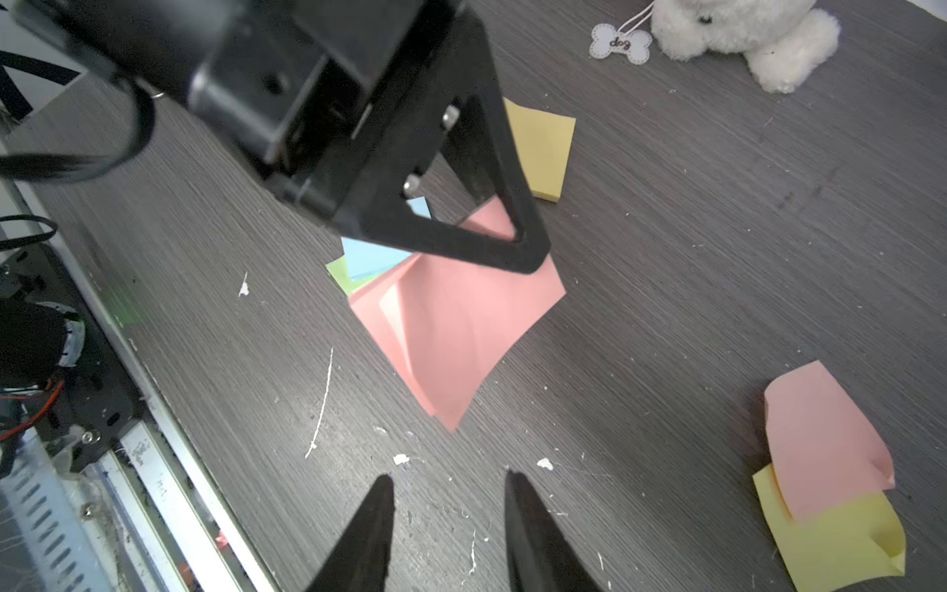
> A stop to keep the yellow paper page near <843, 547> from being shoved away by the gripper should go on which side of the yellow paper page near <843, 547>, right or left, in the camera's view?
Right
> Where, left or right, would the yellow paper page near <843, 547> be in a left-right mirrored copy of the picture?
Left
